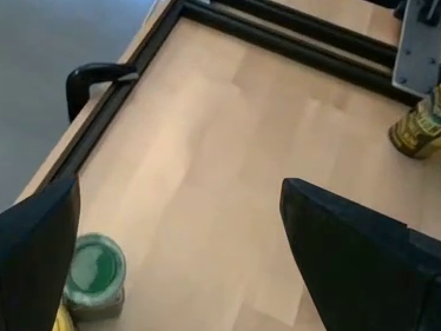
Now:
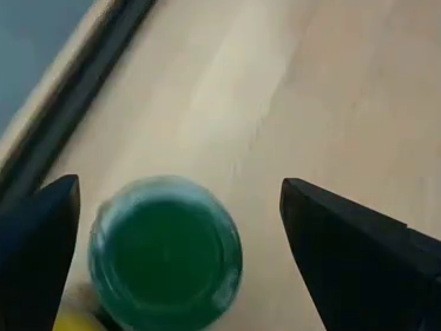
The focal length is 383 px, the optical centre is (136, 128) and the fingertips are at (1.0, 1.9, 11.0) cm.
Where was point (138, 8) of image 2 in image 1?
[95, 133]
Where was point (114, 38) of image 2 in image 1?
[79, 153]
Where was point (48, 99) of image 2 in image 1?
[42, 184]
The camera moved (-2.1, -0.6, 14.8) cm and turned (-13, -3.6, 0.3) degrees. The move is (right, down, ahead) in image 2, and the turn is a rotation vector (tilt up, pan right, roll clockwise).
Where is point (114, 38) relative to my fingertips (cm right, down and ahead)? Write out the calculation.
Match in image 1: (79, 153)
Lens distortion: small
With the camera's turn undone = (79, 153) rotated by (13, 3.6, -0.3) degrees = (103, 66)
Disparity in y = 66 − 38 = 28 px
Pixels from centre = 66 − 128 = -62 px
Depth = (focal length × move down − pixels from centre × move ahead) / disparity = (383 × (-0.6) − (-62) × 14.8) / 28 = (-229.8 − (-917.6)) / 28 = 687.8 / 28 = 24.6 cm
Right of the camera = (x − centre x) × depth / focal length = (114 − 136) × 24.6 / 383 = -1.4 cm
Down from the camera = (y − centre y) × depth / focal length = (38 − 128) × 24.6 / 383 = -5.8 cm
From the fingertips = (right, down, depth) − fingertips = (-1.4, -5.8, 24.6) − (1.0, 1.9, 11.0) = (-2.4, -7.7, 13.6) cm
Would closing now pinch that exact spot? no
